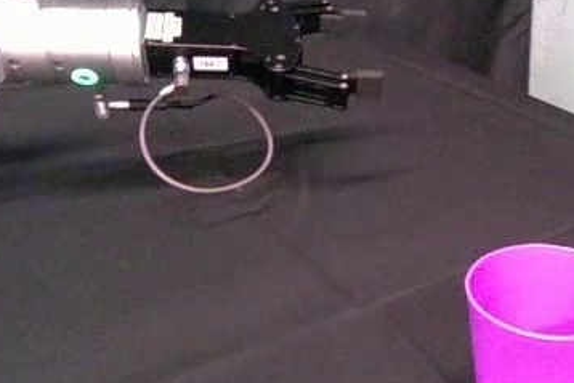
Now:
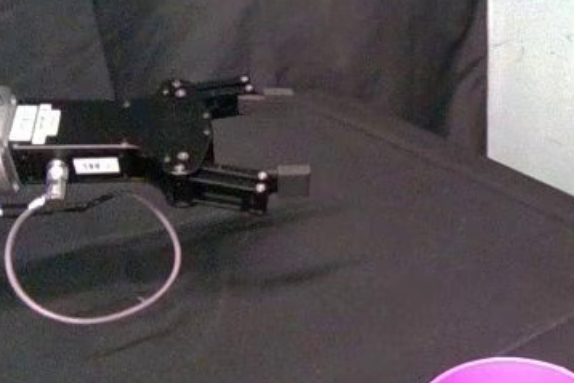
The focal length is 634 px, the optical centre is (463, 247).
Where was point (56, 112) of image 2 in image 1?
[178, 19]
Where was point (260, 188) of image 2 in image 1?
[343, 86]
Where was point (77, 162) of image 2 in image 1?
[196, 60]
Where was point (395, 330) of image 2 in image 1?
[450, 219]
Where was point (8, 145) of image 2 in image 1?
[144, 42]
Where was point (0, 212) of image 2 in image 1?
[128, 104]
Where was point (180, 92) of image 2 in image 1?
[274, 8]
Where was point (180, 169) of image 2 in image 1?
[279, 66]
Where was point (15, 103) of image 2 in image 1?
[146, 10]
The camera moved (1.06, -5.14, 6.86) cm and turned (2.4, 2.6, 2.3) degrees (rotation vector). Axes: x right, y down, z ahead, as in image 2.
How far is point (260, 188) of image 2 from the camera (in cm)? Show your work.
In image 1: (343, 86)
Lens distortion: small
Without the rotation = (343, 86) rotated by (-2.4, -2.6, -2.3) degrees = (308, 118)
Parallax in y = 118 - 188 = -70 px
Pixels from centre = 118 - 247 = -129 px
Depth = (focal length * move down - pixels from centre * move ahead) / parallax = (634 * (-5.14) - (-129) * 6.86) / (-70) = (-3258.76 - (-884.94)) / (-70) = -2373.82 / (-70) = 33.9 cm
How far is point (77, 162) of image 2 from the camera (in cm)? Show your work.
In image 1: (196, 60)
Lens distortion: small
Without the rotation = (196, 60) rotated by (-2.4, -2.6, -2.3) degrees = (158, 96)
Parallax in x = 158 - 77 = 81 px
Pixels from centre = 158 - 463 = -305 px
Depth = (focal length * move right - pixels from centre * move ahead) / parallax = (634 * 1.06 - (-305) * 6.86) / 81 = (672.04 - (-2092.3)) / 81 = 2764.34 / 81 = 34.1 cm
